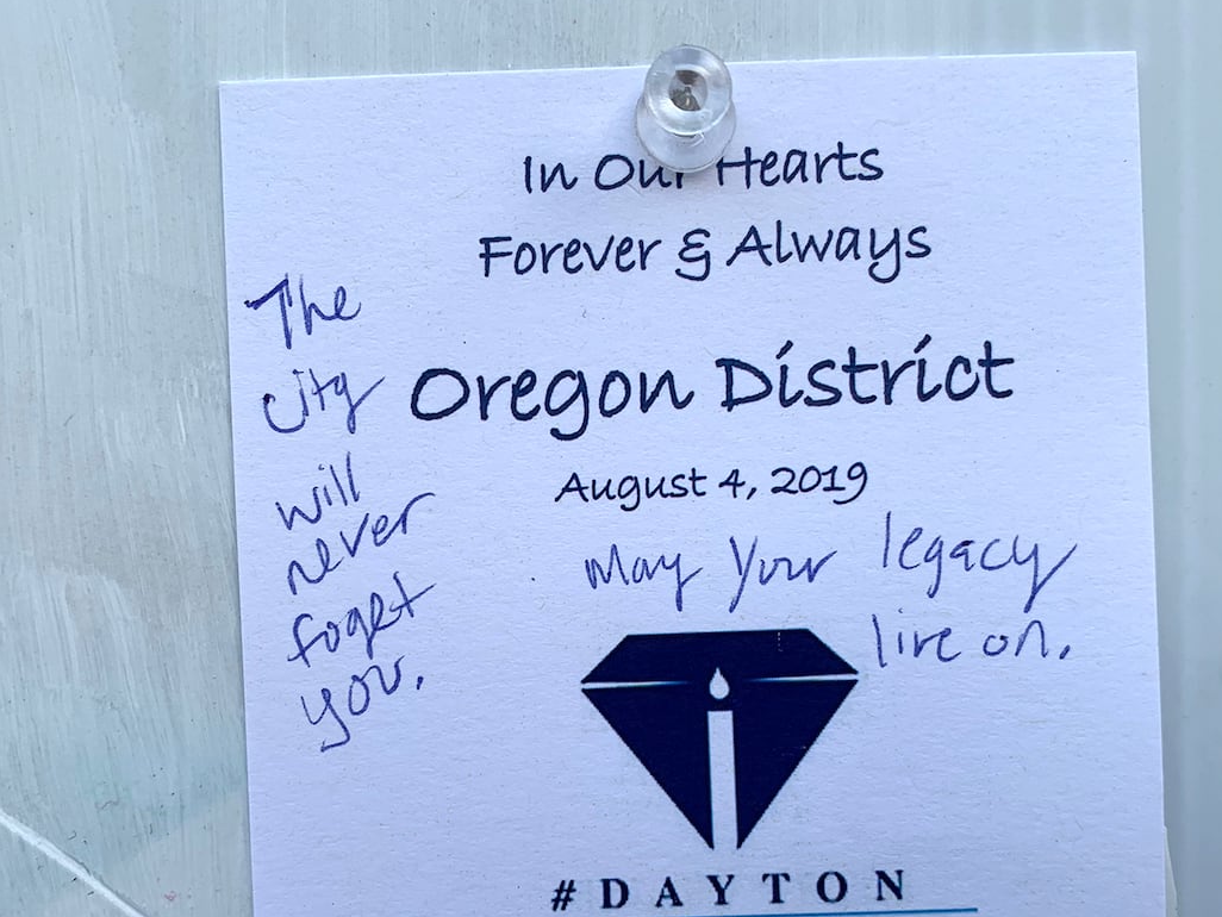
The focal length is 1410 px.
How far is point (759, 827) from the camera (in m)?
0.14
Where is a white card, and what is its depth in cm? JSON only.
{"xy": [697, 561], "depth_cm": 13.5}
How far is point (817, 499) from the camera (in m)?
0.14
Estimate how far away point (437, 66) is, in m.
0.14
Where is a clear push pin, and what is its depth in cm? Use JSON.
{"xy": [687, 108], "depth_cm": 13.2}
